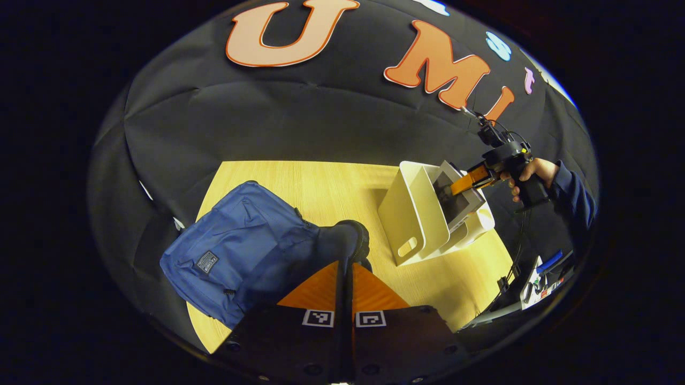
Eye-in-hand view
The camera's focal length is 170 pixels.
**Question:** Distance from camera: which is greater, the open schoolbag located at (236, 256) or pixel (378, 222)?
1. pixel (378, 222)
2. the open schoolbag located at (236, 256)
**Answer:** 1

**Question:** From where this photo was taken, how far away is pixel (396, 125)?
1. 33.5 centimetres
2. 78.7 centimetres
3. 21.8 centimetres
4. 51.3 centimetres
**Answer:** 4

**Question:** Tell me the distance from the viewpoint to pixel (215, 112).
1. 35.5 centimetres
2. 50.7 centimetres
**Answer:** 1

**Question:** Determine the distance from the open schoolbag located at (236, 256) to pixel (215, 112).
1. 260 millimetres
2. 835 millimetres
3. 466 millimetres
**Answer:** 3

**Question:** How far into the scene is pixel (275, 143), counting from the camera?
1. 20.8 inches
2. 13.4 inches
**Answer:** 1

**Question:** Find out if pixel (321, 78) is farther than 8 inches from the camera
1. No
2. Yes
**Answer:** 2

